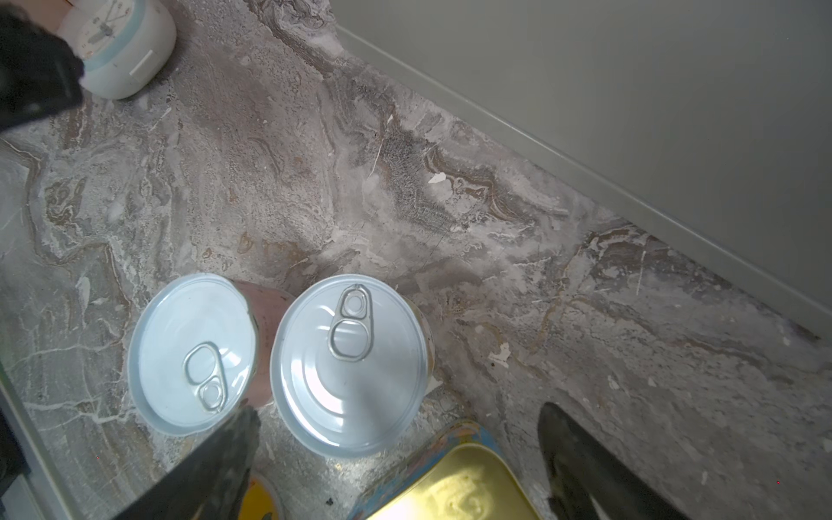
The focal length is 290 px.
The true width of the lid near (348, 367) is 74 millimetres.
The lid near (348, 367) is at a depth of 134 millimetres.
